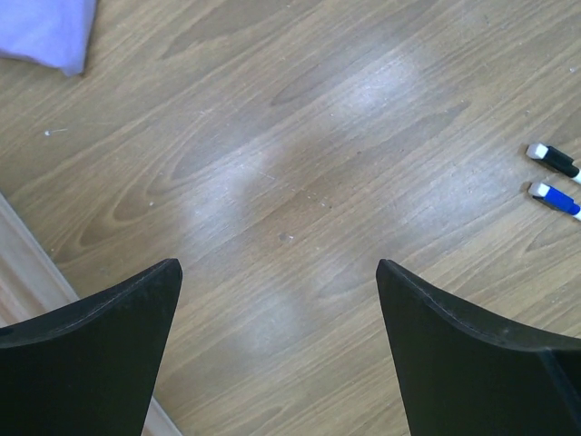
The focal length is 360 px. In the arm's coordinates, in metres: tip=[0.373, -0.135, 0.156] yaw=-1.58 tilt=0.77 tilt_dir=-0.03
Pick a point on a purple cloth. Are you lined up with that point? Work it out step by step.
Purple cloth: at (45, 32)
Going straight down, the gripper lands at: (282, 227)
Gap right in the image ≈ -0.153 m
Gap up in the image ≈ 0.135 m
Image right, in the arm's axes = (cos(yaw), sin(yaw)) = (cos(-1.58), sin(-1.58)) = (-0.009, -1.000)
Image up, in the arm's axes = (-sin(yaw), cos(yaw)) = (1.000, -0.009)
Move = gap right × image right + gap up × image up = -0.153 × (-0.009, -1.000) + 0.135 × (1.000, -0.009) = (0.136, 0.152) m
New position = tip + move = (0.373, -0.135) + (0.136, 0.152) = (0.509, 0.017) m
Distance to move = √(0.136² + 0.152²) = 0.204 m
Lined up (within 0.02 m)? 0.204 ≥ 0.02, so no
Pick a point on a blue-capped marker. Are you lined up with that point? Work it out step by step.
Blue-capped marker: at (541, 191)
Going straight down, the gripper lands at: (282, 227)
Gap right in the image ≈ 0.200 m
Gap up in the image ≈ 0.030 m
Image right, in the arm's axes = (cos(yaw), sin(yaw)) = (cos(-1.58), sin(-1.58)) = (-0.009, -1.000)
Image up, in the arm's axes = (-sin(yaw), cos(yaw)) = (1.000, -0.009)
Move = gap right × image right + gap up × image up = 0.200 × (-0.009, -1.000) + 0.030 × (1.000, -0.009) = (0.028, -0.200) m
New position = tip + move = (0.373, -0.135) + (0.028, -0.200) = (0.401, -0.335) m
Distance to move = √(0.028² + (-0.200)²) = 0.202 m
Lined up (within 0.02 m)? 0.202 ≥ 0.02, so no
